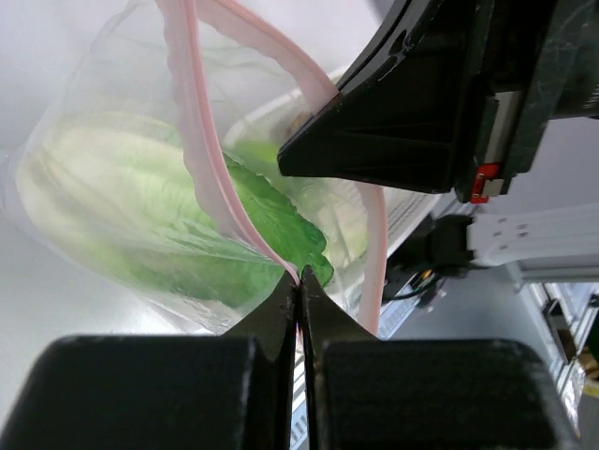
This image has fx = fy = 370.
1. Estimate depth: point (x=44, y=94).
It's 14.8 in away.
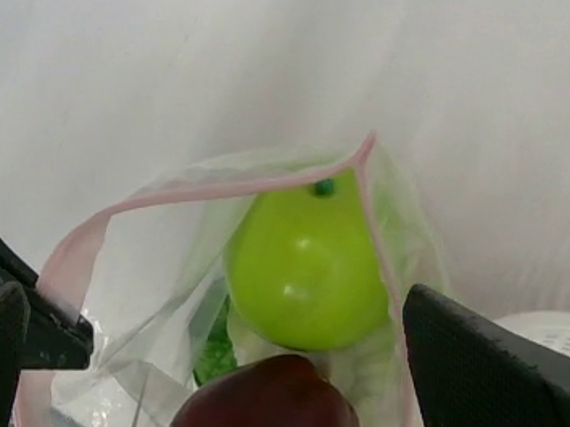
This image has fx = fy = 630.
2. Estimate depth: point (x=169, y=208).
It's 19.9 in away.
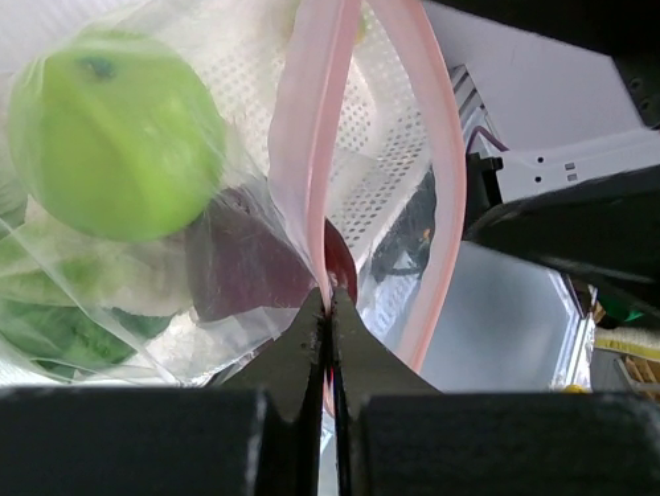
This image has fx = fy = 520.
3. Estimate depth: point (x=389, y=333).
It's 23.3 in away.
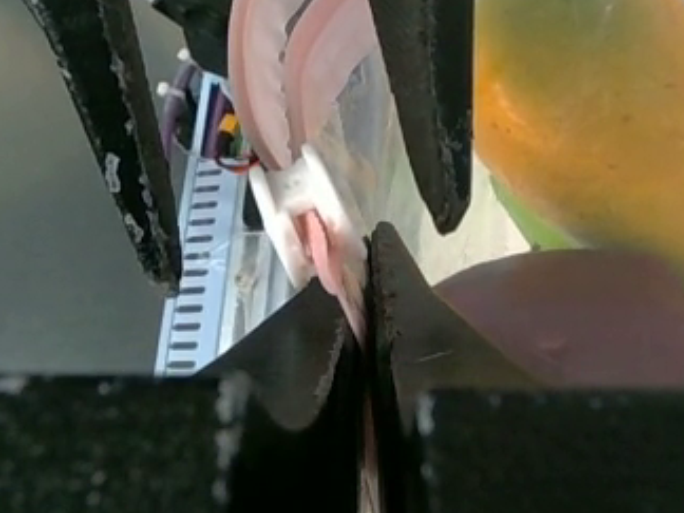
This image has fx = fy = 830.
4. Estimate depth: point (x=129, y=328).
It's 20.0 in away.
